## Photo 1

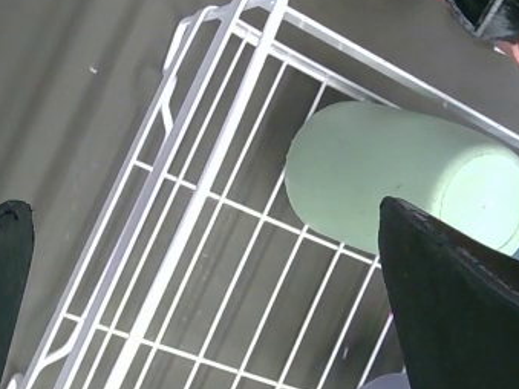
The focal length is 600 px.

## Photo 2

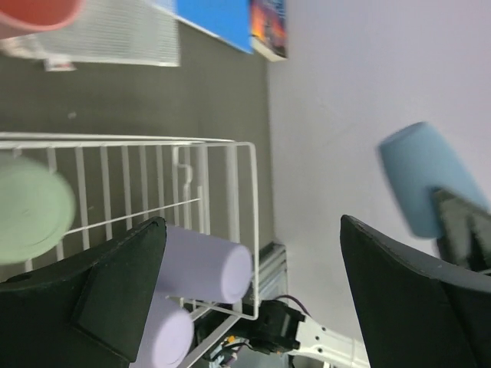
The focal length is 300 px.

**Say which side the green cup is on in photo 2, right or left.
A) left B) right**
A

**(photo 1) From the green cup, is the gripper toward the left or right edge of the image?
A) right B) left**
B

